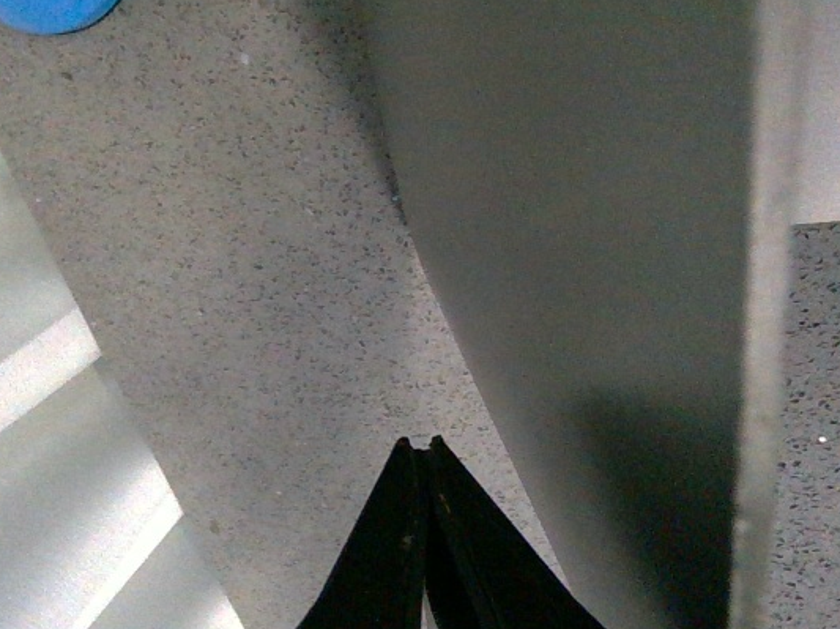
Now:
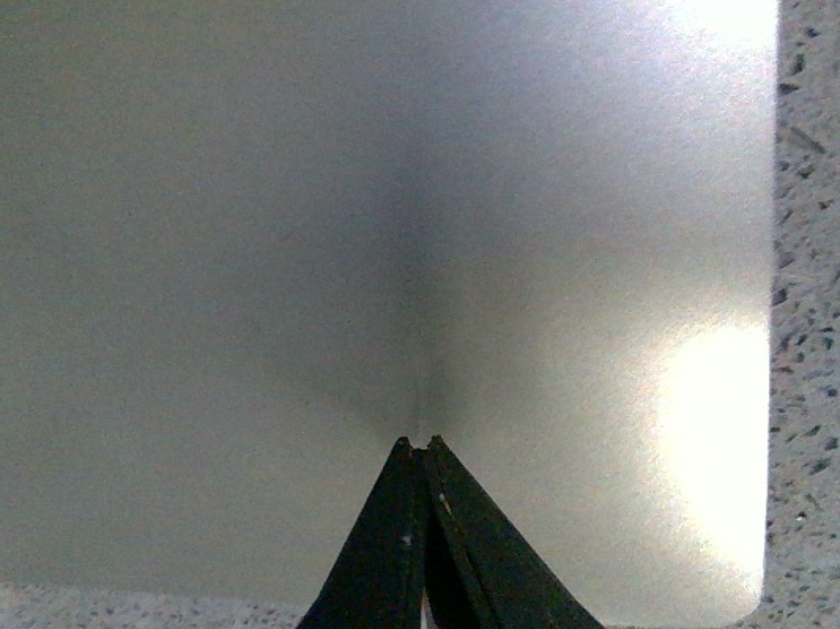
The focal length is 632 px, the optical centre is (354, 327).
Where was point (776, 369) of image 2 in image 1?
out of view
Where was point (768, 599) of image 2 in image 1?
out of view
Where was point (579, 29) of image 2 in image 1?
out of view
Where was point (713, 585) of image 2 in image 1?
out of view
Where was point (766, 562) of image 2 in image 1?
out of view
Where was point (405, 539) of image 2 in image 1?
on the gripper
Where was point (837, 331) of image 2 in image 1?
out of view
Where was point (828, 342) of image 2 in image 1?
out of view
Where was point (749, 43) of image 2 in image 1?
out of view
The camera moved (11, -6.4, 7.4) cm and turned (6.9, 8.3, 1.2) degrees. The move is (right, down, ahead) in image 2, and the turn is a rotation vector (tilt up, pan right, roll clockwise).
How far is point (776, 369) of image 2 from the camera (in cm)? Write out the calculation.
Match in image 1: out of view, so can't triangulate
Estimated depth ≈ 9.6 cm
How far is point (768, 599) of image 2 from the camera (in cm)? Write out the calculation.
Match in image 1: out of view, so can't triangulate
Estimated depth ≈ 11.5 cm
